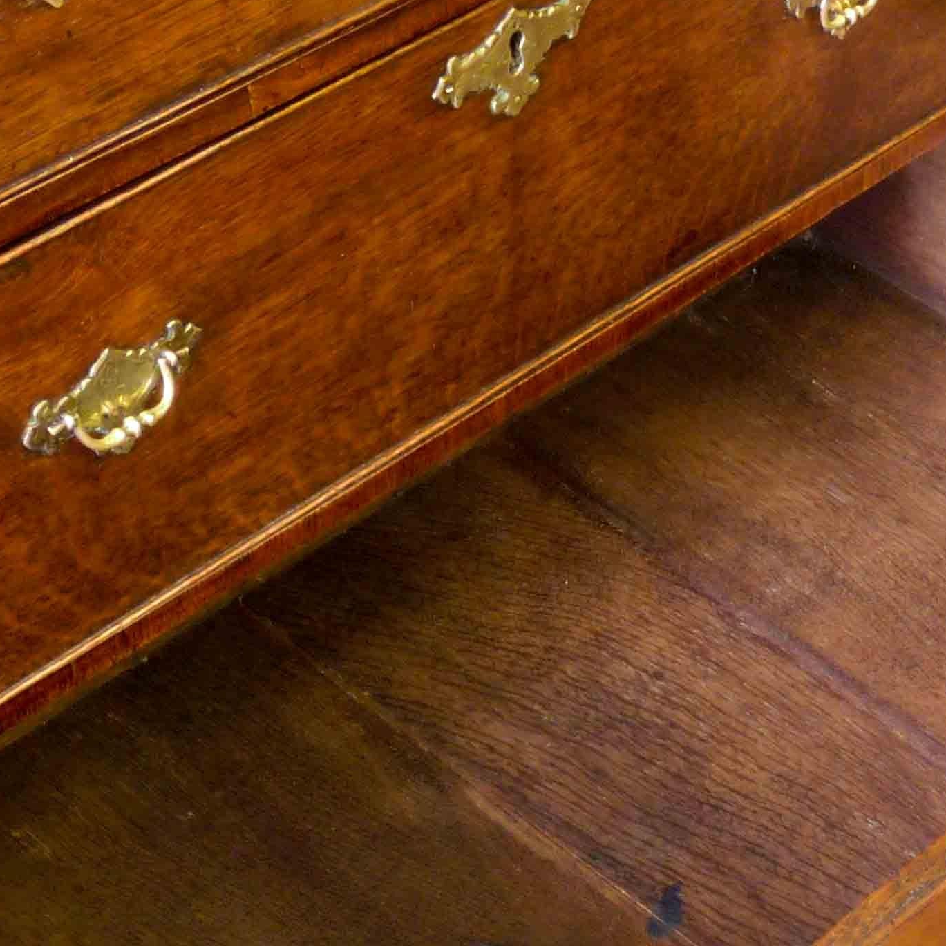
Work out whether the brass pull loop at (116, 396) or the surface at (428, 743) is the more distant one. The surface at (428, 743)
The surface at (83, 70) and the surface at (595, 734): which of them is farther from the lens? The surface at (595, 734)
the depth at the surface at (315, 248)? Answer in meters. About 1.71 metres
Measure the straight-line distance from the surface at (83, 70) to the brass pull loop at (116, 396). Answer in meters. About 0.15 metres
